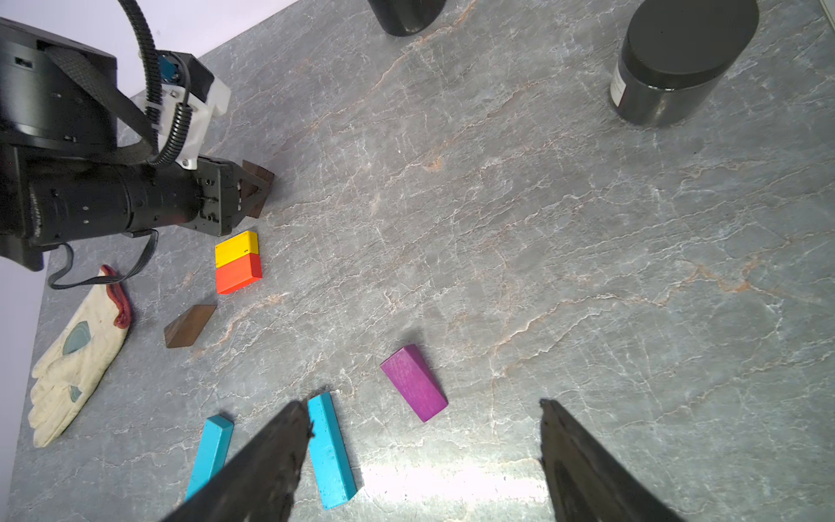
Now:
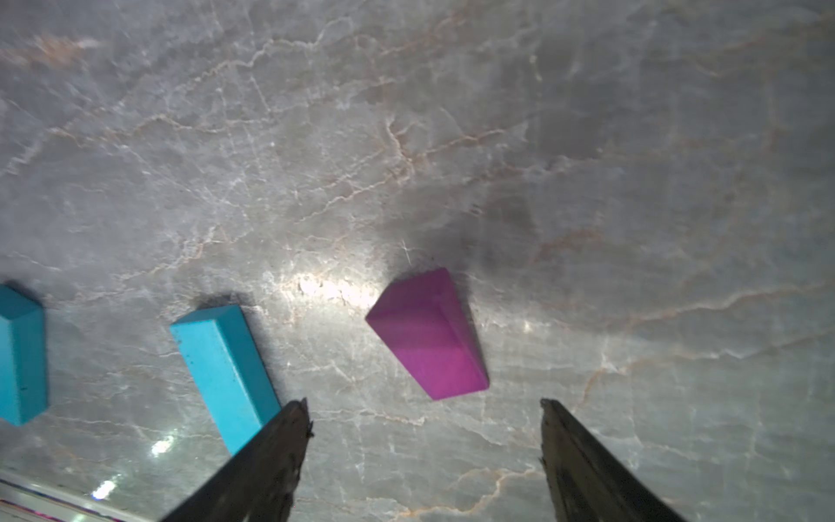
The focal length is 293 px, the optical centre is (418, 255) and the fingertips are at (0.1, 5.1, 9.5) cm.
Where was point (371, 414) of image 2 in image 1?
[395, 446]
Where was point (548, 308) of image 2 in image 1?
[460, 351]
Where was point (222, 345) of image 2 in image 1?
[325, 423]
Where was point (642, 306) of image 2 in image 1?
[496, 338]
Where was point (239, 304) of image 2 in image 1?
[329, 391]
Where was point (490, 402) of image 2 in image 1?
[452, 416]
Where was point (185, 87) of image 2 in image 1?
[316, 299]
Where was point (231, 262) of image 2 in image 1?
[327, 368]
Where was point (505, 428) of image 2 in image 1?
[464, 432]
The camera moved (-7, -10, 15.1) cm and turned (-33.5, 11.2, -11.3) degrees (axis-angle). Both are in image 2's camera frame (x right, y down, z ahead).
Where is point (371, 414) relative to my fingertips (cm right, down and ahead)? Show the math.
Same point in image 1: (395, 446)
Lens distortion: small
Corrected for the turn = (395, 446) rotated by (33.5, -11.2, 11.3) degrees = (326, 244)
Shift in y = 244 - 414 = -170 px
Pixels from centre = 244 - 255 = -11 px
Depth = (focal length * move down - pixels from centre * move ahead) / shift = (293 * (-10) - (-11) * 15.1) / (-170) = (-2930 - (-166.1)) / (-170) = -2763.9 / (-170) = 16.3 cm
Right of the camera ~ -2.6 cm
Down from the camera ~ 8.3 cm
Offset = (right, down, depth) - fingertips = (-2.6, 8.3, 16.3) - (0.1, 5.1, 9.5) = (-2.7, 3.2, 6.8) cm
Between the fingers? no
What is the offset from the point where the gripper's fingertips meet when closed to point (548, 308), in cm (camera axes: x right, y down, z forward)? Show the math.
Same point in image 1: (460, 351)
Lens distortion: small
Corrected for the turn = (460, 351) rotated by (33.5, -11.2, 11.3) degrees = (399, 176)
Shift in x = 399 - 548 = -149 px
Pixels from centre = 399 - 418 = -19 px
Depth = (focal length * move right - pixels from centre * move ahead) / shift = (293 * (-7) - (-19) * 15.1) / (-149) = (-2051 - (-286.9)) / (-149) = -1764.1 / (-149) = 11.8 cm
Right of the camera = (x - centre x) * depth / focal length = (548 - 418) * 11.8 / 293 = 5.2 cm
Down from the camera = (y - centre y) * depth / focal length = (308 - 255) * 11.8 / 293 = 2.1 cm
Offset = (right, down, depth) - fingertips = (5.2, 2.1, 11.8) - (0.1, 5.1, 9.5) = (5.1, -3.0, 2.3) cm
Between the fingers? no
